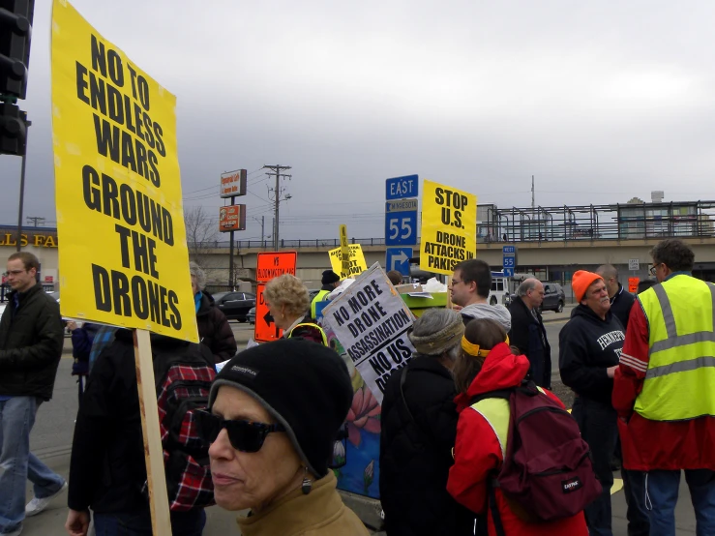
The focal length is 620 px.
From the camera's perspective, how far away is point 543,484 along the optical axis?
238cm

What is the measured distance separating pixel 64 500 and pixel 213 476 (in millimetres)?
4746

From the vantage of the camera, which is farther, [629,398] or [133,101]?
[629,398]

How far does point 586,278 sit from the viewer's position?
4570 mm

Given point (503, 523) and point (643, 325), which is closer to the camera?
point (503, 523)

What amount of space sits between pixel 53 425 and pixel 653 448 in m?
7.96

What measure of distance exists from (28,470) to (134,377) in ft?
10.3

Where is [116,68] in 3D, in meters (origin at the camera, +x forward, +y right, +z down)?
(2.67, -1.04, -0.87)

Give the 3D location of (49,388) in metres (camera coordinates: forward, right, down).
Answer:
(4.79, -2.39, 0.93)

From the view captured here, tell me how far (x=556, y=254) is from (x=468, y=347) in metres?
45.8

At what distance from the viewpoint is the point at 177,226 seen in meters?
2.85

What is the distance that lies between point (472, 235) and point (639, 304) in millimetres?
4247

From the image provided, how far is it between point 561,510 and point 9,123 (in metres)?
4.17

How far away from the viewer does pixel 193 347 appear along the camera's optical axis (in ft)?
9.84

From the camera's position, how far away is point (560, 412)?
259 cm

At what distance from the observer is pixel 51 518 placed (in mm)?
5152

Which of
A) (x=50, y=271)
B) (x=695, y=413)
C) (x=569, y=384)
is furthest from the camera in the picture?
(x=50, y=271)

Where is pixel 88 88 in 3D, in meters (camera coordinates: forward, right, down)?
(2.43, -1.06, -0.71)

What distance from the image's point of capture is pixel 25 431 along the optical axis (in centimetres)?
466

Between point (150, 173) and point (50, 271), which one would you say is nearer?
point (150, 173)

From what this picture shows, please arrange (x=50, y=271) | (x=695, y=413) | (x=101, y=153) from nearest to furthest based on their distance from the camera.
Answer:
(x=101, y=153) < (x=695, y=413) < (x=50, y=271)

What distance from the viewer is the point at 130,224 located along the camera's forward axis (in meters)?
2.54

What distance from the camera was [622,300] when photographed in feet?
21.5
